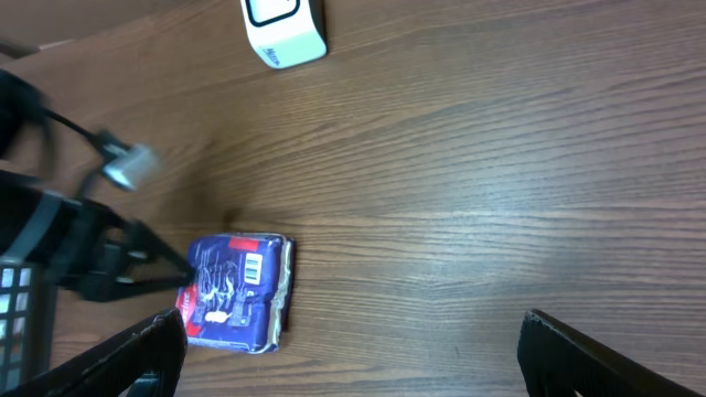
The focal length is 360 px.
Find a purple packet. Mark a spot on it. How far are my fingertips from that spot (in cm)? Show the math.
Where the fingertips would meet: at (349, 328), depth ≈ 9.5 cm
Purple packet: at (232, 304), depth ≈ 40.1 cm
Forward = object depth - fingertip depth = 40.1 - 9.5 = 30.6 cm
Right of the fingertips ≈ -13.2 cm
Down from the fingertips ≈ 8.6 cm
Distance = sqrt(forward^2 + right^2 + down^2) = sqrt(30.6^2 + (-13.2)^2 + 8.6^2) = 34.4 cm
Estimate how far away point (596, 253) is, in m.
0.33
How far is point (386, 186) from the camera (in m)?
0.41
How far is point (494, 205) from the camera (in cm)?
37.0
